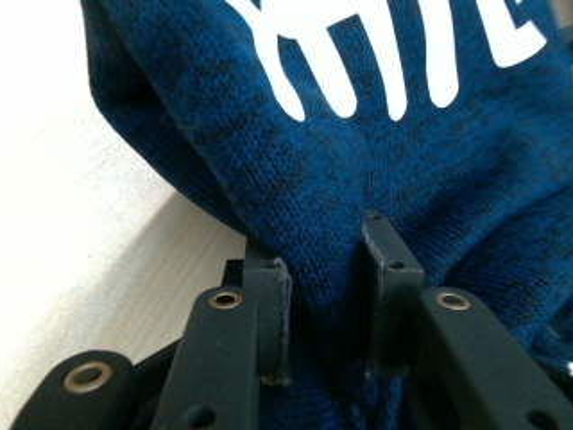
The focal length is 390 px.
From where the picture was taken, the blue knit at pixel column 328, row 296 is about 3.4in away.
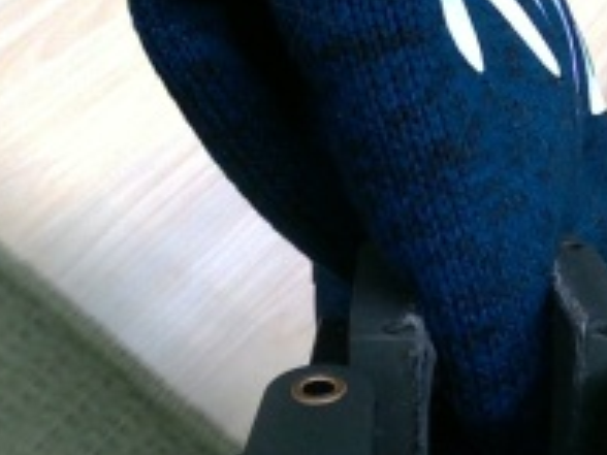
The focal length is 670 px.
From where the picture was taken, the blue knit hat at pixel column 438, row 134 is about 3.2in away.
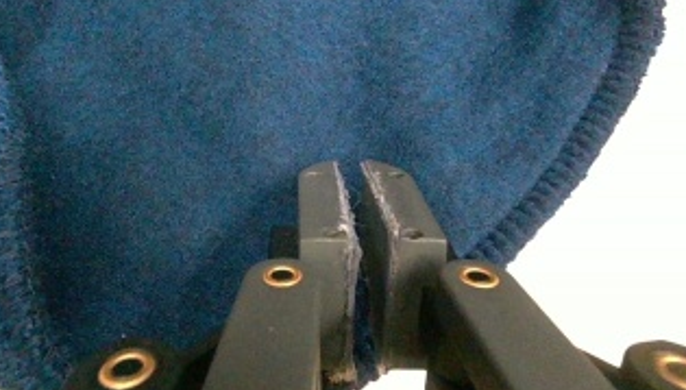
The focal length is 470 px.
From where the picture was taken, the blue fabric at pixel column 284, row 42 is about 4.1in away.
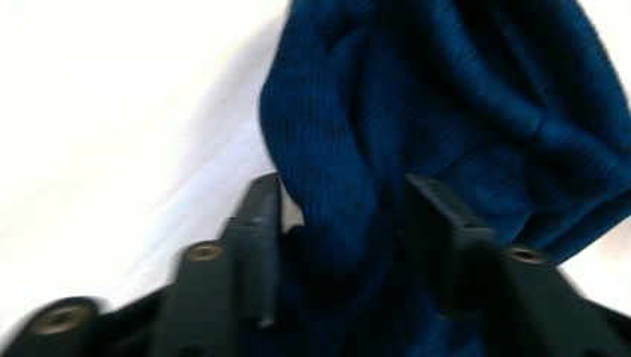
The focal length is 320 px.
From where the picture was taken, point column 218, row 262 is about 2.5in away.
